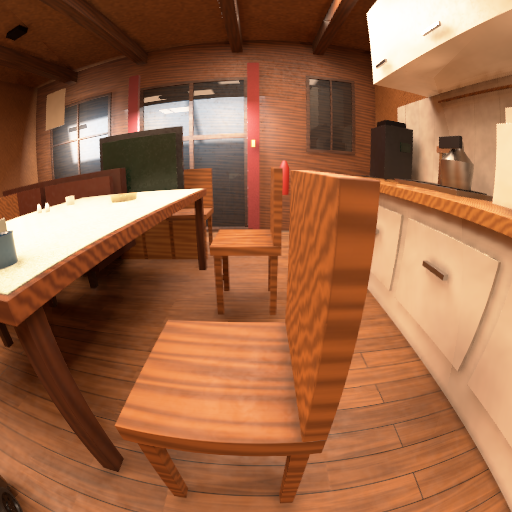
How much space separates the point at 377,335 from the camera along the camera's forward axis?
1497 millimetres

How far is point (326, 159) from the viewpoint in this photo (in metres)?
3.61

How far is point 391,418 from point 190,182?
288.4 cm

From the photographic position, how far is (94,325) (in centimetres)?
156.6

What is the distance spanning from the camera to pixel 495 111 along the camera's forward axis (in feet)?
3.73

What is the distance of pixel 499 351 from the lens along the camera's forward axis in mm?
644

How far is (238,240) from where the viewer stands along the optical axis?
1.72 meters

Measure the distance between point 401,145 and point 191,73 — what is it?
306.2 centimetres

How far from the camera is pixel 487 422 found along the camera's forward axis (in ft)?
2.02

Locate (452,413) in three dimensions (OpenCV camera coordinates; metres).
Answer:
(0.922, 0.739, 0.833)

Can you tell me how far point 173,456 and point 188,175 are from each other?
9.010ft

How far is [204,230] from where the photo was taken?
246.0cm

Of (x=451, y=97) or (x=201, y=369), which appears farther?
(x=451, y=97)

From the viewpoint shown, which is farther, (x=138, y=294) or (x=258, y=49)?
(x=258, y=49)

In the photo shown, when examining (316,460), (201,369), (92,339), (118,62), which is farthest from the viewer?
(118,62)

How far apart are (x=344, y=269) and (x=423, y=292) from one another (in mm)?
1278

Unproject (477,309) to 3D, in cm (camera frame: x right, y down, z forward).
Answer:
(92.4, 22.3, 80.9)

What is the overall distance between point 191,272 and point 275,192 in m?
1.35

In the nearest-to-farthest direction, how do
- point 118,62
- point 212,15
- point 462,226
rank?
point 462,226
point 212,15
point 118,62

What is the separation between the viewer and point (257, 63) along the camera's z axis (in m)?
3.04

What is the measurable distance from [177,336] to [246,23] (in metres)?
3.70

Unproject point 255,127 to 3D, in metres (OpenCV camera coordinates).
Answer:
(-0.007, -1.789, 3.368)

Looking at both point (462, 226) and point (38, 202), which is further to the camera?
point (38, 202)
